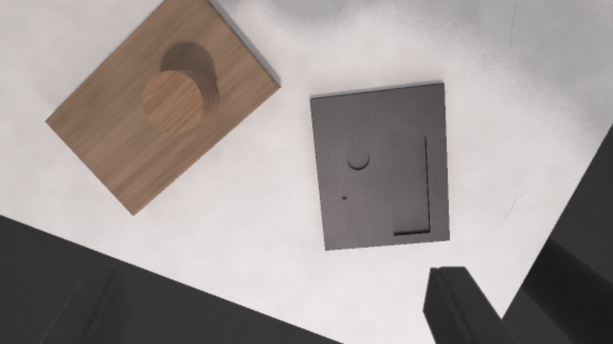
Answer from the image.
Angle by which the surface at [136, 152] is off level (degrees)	0 degrees
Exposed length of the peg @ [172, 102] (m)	0.06 m
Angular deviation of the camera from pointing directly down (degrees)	12 degrees
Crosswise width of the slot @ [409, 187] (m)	0.03 m
